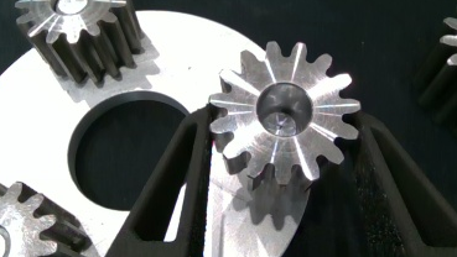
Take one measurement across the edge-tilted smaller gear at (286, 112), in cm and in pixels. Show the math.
Physical size ≈ 3.3 cm
Opposite edges: (223, 110), (341, 115)
Size in the image = sqrt((341 - 223)^2 + (115 - 110)^2) = 118 px
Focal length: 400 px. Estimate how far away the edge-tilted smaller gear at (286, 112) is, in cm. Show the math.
Depth = focal length * physical size / size in the image = 400 * 3.3 / 118 = 11.2 cm
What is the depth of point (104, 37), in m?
0.139
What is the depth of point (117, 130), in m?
0.159
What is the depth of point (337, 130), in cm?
10.9
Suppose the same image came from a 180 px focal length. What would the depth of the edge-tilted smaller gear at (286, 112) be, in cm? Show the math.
Depth = focal length * physical size / size in the image = 180 * 3.3 / 118 = 5.0 cm
